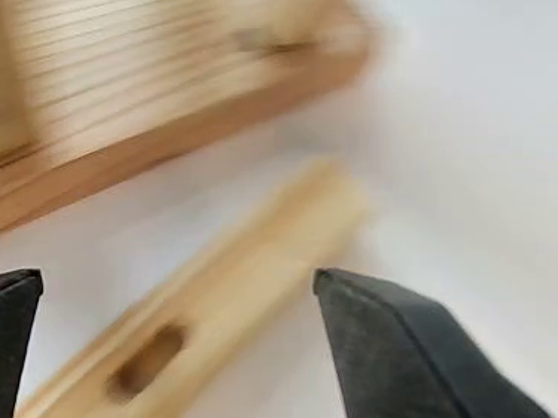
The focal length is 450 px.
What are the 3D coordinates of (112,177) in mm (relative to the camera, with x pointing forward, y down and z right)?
(179, -13, -68)

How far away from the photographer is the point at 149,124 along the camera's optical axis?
176mm

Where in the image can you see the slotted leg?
(174,344)

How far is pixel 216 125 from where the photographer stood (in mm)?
203

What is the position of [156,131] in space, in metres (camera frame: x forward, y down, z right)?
(0.178, -0.031, -0.049)

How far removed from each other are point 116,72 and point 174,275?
0.09m

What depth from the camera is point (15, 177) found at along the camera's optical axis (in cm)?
14.8

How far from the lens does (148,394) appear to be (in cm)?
13.5

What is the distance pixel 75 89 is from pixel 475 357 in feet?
0.54

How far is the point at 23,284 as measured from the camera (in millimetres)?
84

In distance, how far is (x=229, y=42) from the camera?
0.21m

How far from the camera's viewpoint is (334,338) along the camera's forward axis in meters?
0.10

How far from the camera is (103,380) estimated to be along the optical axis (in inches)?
5.26
